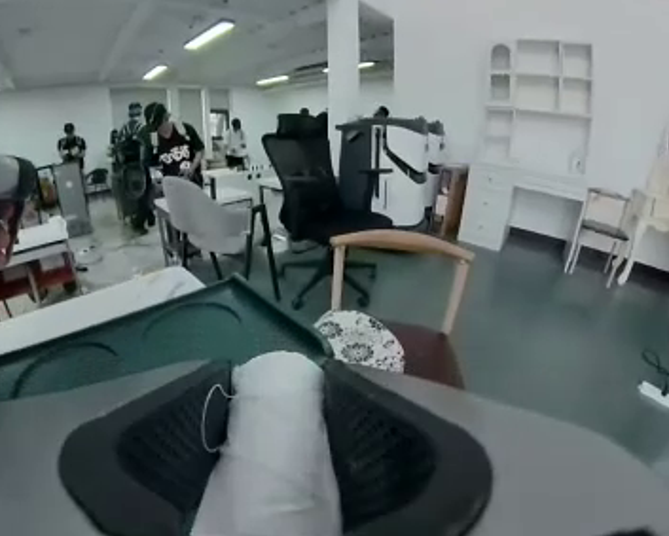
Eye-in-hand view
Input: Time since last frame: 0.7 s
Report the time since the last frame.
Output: 0.7 s
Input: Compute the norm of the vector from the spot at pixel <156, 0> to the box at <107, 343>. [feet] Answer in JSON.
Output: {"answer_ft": 11.1}
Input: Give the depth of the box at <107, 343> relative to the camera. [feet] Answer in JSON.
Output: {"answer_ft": 0.6}
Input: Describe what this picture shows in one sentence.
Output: A wide-angle view of a bright indoor workspace with people in the background, several chairs and tables, and a white wrapped object between black gripper parts in the foreground.
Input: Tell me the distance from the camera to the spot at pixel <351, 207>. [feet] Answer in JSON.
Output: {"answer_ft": 6.5}
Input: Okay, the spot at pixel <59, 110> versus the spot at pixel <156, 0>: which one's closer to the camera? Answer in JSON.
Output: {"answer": "spot at pixel <156, 0>"}
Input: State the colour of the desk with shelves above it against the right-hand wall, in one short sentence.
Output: The desk is white.
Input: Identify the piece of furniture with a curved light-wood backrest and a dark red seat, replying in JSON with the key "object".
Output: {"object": "chair"}
